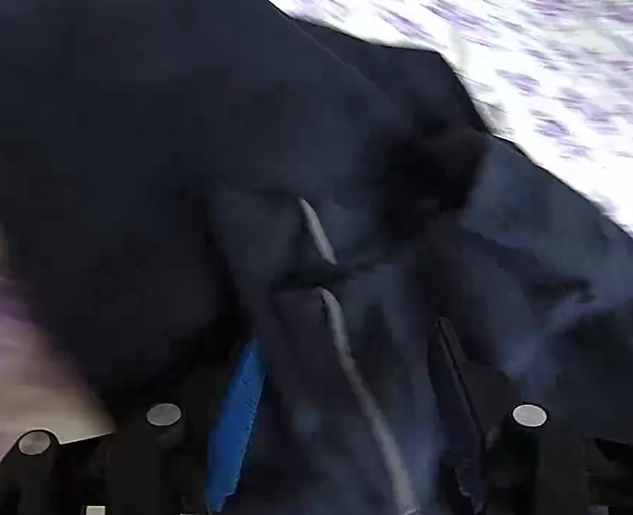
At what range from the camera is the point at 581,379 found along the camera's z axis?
14.5 cm

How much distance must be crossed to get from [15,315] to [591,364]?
0.709 ft

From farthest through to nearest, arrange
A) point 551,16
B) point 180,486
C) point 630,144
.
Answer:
point 551,16, point 630,144, point 180,486

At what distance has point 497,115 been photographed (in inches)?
11.13

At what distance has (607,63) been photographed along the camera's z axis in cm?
43.0

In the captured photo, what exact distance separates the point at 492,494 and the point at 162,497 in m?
0.053

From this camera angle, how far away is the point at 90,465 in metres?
0.070

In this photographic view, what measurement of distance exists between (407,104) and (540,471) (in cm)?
19.8

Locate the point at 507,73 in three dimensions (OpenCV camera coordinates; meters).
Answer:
(0.159, -0.152, 0.331)

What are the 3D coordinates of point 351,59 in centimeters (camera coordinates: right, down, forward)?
(1.9, -10.9, 23.3)

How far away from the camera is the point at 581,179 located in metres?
0.246

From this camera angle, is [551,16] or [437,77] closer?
[437,77]

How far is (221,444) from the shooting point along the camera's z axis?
76mm

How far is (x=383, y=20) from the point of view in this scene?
0.353 m

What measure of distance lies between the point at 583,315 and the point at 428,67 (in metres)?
0.162

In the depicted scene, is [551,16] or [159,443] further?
[551,16]

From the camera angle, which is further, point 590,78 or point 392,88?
point 590,78

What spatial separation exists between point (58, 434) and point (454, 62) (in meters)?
0.352

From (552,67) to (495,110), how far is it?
0.496 ft

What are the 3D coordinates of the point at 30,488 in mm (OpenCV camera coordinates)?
(-46, 38, 55)

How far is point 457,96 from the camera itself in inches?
8.97

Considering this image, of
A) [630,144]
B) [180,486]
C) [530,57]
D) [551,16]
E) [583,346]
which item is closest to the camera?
[180,486]

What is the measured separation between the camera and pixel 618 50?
18.61 inches
